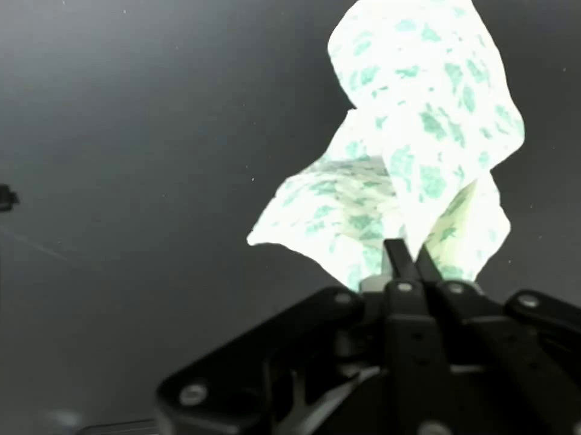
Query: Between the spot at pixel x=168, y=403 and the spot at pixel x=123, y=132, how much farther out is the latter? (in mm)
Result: 330mm
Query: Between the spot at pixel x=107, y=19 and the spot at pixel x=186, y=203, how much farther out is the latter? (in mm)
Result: 63mm
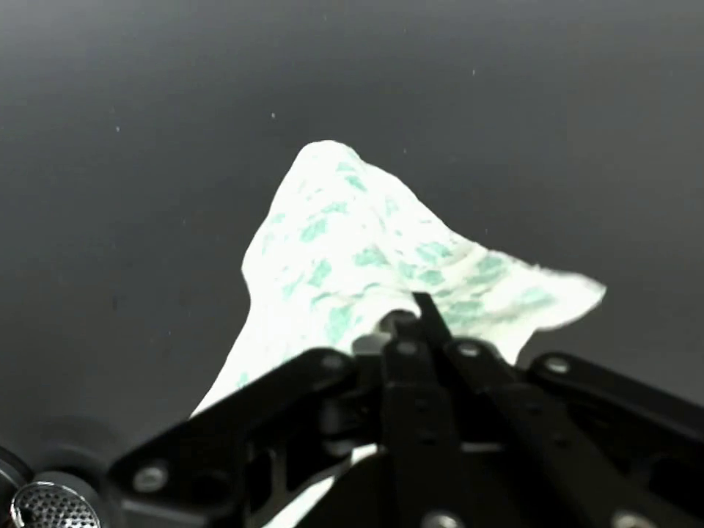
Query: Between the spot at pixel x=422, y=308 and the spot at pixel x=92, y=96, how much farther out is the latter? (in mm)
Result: 230mm
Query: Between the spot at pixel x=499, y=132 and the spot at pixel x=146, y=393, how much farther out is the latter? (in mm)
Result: 89mm
